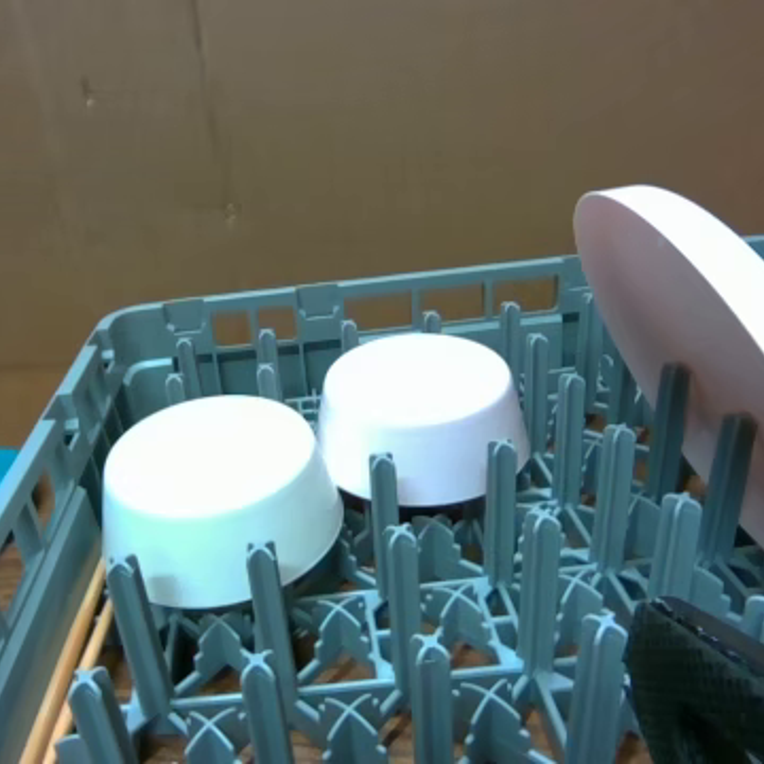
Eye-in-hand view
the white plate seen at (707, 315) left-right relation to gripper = right
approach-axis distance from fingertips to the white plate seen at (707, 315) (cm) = 15
